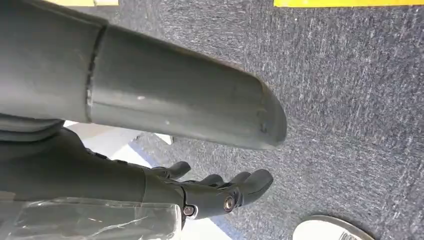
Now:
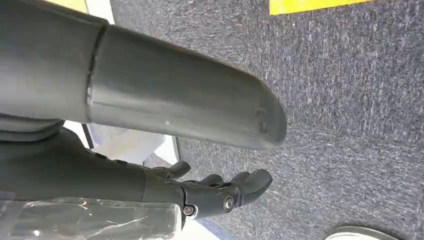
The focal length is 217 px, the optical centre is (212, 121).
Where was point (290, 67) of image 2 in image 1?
[287, 62]
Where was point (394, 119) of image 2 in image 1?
[376, 124]
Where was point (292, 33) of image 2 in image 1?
[293, 28]
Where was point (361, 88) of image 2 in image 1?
[351, 91]
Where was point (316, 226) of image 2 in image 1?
[293, 212]
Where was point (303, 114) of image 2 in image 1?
[293, 109]
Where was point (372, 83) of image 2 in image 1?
[361, 88]
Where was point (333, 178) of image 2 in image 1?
[313, 171]
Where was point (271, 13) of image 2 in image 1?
[275, 5]
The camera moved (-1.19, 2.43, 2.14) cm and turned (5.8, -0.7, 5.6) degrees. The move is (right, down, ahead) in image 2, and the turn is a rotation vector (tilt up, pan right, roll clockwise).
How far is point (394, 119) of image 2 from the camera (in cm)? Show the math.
In image 1: (376, 124)
Lens distortion: small
Corrected for the turn = (376, 124) rotated by (-5.8, 0.7, -5.6) degrees = (381, 130)
Shift in x = 381 - 394 = -13 px
Pixels from centre = 381 - 212 = 169 px
Depth = (focal length * move right - pixels from centre * move ahead) / shift = (217 * (-1.19) - 169 * 2.14) / (-13) = (-258.23 - 361.66) / (-13) = -619.89 / (-13) = 47.7 cm
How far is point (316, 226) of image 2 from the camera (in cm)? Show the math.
In image 1: (293, 212)
Lens distortion: small
Corrected for the turn = (293, 212) rotated by (-5.8, 0.7, -5.6) degrees = (310, 230)
Shift in x = 310 - 316 = -6 px, too small to triangulate
Depth by eye: about 70.7 cm
